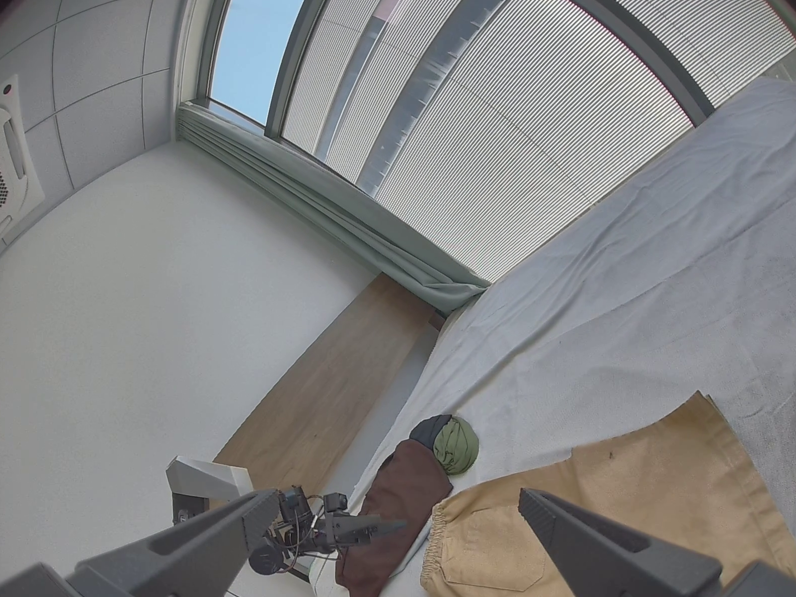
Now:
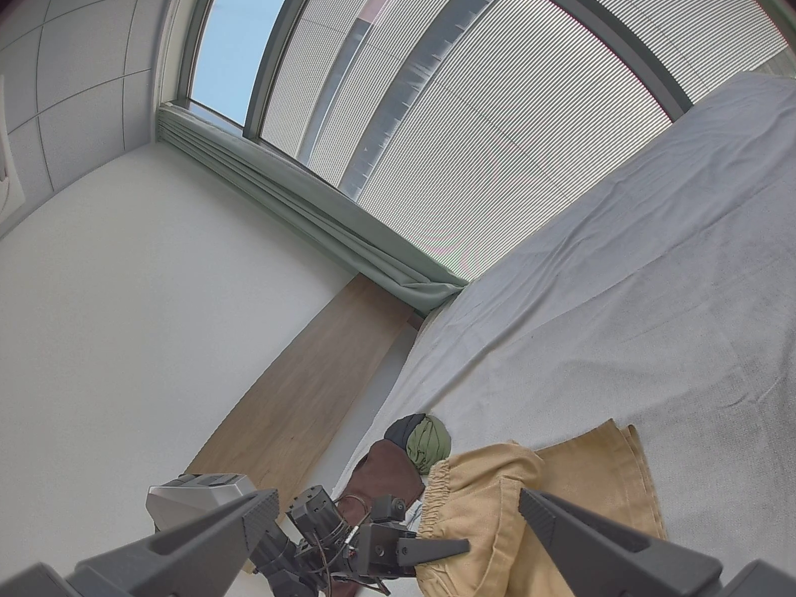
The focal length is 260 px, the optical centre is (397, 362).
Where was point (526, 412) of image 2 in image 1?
[555, 416]
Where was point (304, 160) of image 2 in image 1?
[323, 158]
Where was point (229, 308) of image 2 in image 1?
[254, 306]
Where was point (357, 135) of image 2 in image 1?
[380, 135]
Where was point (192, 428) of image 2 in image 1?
[216, 424]
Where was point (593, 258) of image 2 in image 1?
[620, 265]
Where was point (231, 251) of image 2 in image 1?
[254, 249]
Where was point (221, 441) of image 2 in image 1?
[245, 437]
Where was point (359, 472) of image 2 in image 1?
[385, 471]
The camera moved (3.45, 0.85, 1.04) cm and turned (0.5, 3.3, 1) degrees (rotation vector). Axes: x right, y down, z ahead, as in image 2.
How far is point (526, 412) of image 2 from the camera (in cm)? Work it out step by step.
Same point in image 1: (555, 416)
Lens distortion: too large to triangulate
Depth ≈ 40.4 cm
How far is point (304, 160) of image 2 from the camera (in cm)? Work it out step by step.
Same point in image 1: (323, 158)
Lens distortion: too large to triangulate
Depth ≈ 120.0 cm
